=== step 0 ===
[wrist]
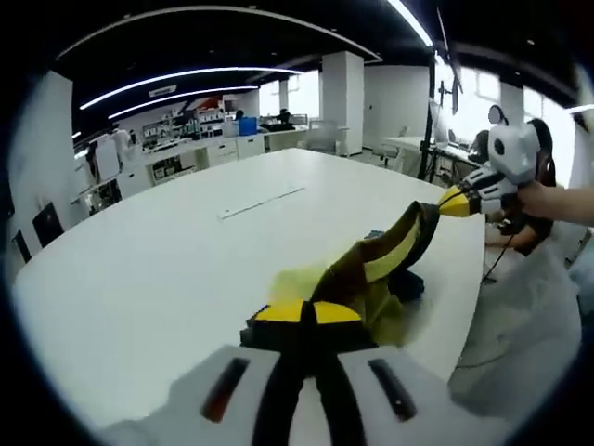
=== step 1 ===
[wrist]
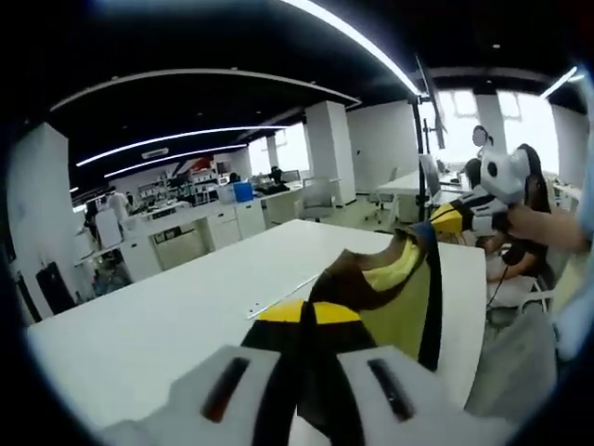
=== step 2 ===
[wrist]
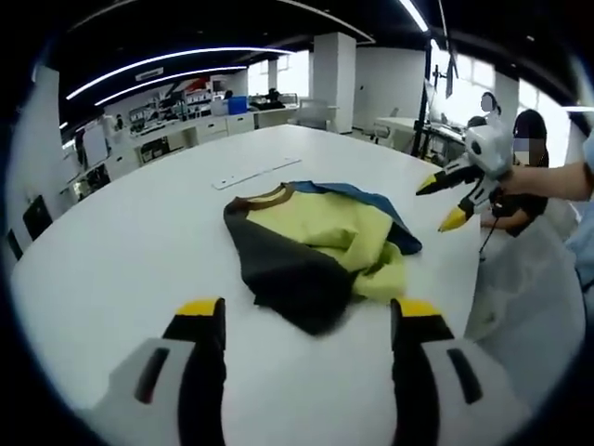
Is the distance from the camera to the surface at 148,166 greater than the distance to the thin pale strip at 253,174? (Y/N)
Y
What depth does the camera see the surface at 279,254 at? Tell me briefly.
0.234 metres or so.
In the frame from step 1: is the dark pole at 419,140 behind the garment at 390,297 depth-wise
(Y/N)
Y
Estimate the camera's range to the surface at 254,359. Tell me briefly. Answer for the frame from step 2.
About 0.162 metres from the camera.
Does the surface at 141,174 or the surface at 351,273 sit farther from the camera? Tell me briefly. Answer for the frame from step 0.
The surface at 141,174, by depth.
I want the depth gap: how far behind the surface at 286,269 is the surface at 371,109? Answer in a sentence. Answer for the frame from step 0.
My estimate is 4.084 metres.
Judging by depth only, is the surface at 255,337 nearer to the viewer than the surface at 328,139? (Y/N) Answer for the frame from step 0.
Y
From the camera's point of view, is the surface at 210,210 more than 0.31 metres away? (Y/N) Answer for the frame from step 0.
Y
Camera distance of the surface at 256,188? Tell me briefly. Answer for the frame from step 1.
Somewhere near 2.856 metres.
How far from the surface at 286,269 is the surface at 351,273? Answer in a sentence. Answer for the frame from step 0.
It comes to 0.213 metres.
